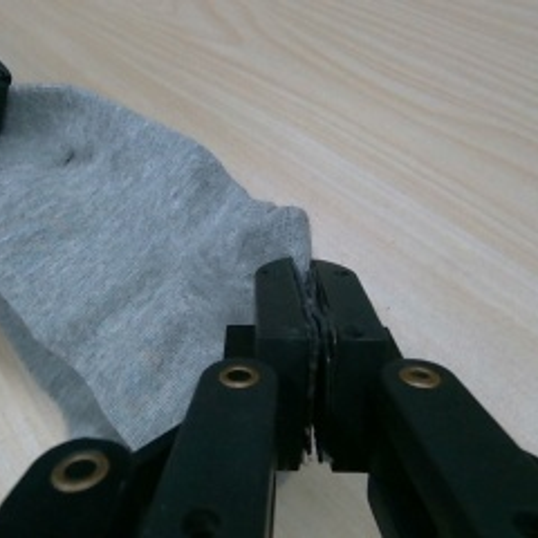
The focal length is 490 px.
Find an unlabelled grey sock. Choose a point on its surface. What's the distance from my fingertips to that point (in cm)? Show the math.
Where the fingertips would meet: pixel (297, 297), depth ≈ 11.2 cm
Unlabelled grey sock: pixel (115, 236), depth ≈ 14.2 cm
Forward = object depth - fingertip depth = 14.2 - 11.2 = 3.0 cm
Right of the fingertips ≈ -5.1 cm
Down from the fingertips ≈ -1.6 cm
Straight-line distance = sqrt(forward^2 + right^2 + down^2) = sqrt(3.0^2 + (-5.1)^2 + (-1.6)^2) = 6.1 cm
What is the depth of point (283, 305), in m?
0.083
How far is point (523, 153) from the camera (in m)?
0.207
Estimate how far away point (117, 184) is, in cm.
15.6
